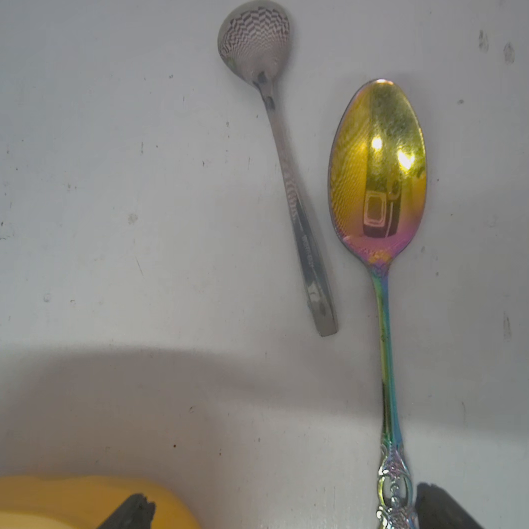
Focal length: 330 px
- find the forward offset of the gold iridescent spoon at (377,165) from the fingertips along the gripper's axis
In mm, please.
- Approx. 96 mm.
- In which direction and by how much should the end effector translate sideways to align with the gold iridescent spoon at (377,165)? In mm, please.
- Right by 48 mm.
- How far sideways must you move the gripper to be aligned with the small silver spoon at (288,170)? In mm, please.
- Right by 11 mm.
- quick one: wrist camera frame, up or down for the fingers to point at the gold iridescent spoon at (377,165)
- Up.
- up or down, gripper frame, gripper line to the small silver spoon at (288,170), how far
In mm, please.
- Up by 72 mm.
- how far do I still have to push forward to be even with the small silver spoon at (288,170)
In mm, please.
- Approx. 121 mm.
